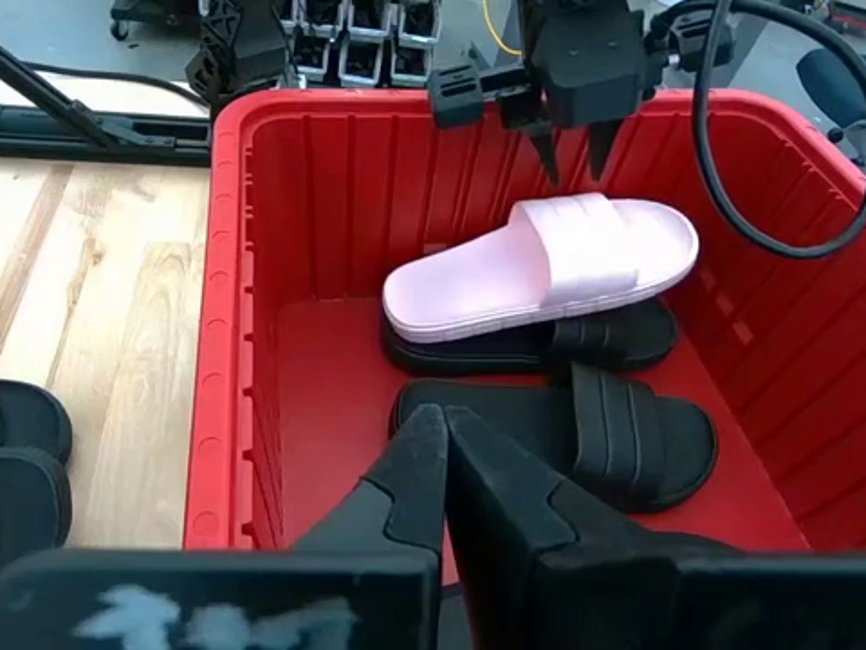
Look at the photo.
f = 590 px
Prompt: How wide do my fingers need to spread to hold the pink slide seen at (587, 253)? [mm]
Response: 98 mm.

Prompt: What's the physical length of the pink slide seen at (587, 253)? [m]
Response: 0.254 m.

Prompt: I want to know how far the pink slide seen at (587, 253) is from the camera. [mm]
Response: 447 mm.

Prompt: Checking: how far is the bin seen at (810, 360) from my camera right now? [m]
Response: 0.429 m.

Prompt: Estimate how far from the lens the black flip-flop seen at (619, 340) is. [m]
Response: 0.493 m.

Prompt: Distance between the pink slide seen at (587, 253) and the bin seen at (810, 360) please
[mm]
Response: 181 mm.

